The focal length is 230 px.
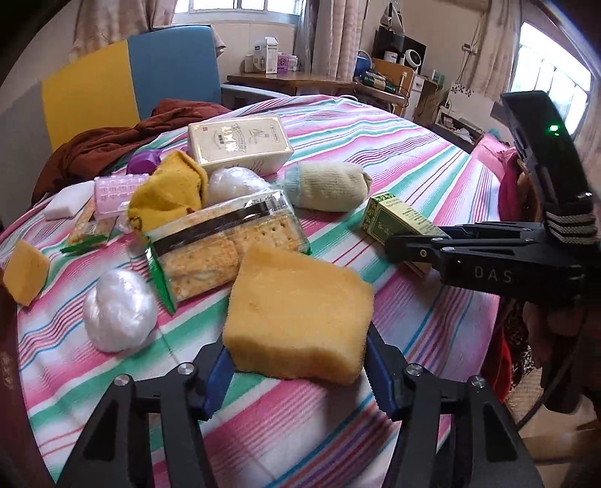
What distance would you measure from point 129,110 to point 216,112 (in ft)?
1.412

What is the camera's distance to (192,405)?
60 mm

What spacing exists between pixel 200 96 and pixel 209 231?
962 millimetres

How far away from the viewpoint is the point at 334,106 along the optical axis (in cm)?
51.0

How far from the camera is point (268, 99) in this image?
63.5cm

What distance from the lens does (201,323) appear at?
12.8 centimetres

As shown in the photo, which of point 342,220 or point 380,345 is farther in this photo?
point 342,220

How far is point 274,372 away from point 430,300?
4.93 inches

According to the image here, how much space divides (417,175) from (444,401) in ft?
1.063

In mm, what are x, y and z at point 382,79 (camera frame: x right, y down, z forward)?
(647, -1425, 1280)

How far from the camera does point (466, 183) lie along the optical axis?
0.317 m

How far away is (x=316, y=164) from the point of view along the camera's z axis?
0.191m

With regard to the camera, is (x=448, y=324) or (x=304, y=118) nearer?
(x=448, y=324)

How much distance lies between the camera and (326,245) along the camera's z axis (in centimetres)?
18.2

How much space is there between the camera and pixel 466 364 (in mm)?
120

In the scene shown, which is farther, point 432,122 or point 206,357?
point 432,122

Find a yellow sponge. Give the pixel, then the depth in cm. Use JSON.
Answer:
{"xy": [301, 308], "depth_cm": 10.7}

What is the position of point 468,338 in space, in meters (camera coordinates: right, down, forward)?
(0.129, 0.057, 0.134)
